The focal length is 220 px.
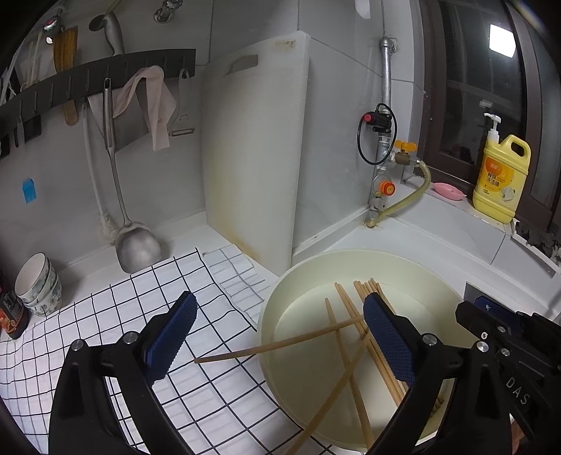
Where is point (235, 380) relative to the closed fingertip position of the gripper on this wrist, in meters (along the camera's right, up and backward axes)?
(-0.056, -0.149, -0.089)

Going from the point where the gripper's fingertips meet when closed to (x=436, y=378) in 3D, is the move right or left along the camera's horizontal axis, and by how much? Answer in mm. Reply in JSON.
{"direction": "right", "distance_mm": 49}

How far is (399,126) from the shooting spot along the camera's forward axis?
42.3cm

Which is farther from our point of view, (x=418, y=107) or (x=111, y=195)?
(x=418, y=107)

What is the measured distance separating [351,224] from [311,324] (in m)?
0.314

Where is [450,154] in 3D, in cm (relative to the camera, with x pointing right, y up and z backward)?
(51.0, 23.9, -46.5)

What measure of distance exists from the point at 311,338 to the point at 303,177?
0.242 meters

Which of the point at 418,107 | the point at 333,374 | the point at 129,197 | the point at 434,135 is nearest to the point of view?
the point at 333,374

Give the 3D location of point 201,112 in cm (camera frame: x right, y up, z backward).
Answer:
(-17.7, 27.2, -40.2)

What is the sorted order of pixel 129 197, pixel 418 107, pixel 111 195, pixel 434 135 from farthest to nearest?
pixel 434 135, pixel 418 107, pixel 129 197, pixel 111 195

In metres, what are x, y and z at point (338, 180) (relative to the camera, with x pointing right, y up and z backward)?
(0.117, 0.110, -0.414)

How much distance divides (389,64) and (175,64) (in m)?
0.473

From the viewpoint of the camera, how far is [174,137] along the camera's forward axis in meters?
0.388

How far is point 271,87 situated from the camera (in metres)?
0.255

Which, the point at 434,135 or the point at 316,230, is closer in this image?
the point at 316,230

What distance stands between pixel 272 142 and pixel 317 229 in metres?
0.206

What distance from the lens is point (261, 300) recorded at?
1.118 ft

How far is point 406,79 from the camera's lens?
1.158 ft

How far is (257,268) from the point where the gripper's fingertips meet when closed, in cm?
28.2

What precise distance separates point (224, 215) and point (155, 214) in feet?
0.567

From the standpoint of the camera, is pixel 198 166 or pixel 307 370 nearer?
pixel 307 370

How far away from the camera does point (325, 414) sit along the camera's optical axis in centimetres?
17.1

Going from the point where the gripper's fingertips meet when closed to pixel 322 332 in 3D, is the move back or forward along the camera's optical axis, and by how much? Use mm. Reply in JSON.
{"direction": "forward", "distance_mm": 135}

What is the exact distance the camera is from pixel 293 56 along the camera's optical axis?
0.691 ft

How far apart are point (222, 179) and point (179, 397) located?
0.389 metres

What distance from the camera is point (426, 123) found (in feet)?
1.548

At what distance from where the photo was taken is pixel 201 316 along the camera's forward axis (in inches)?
11.79
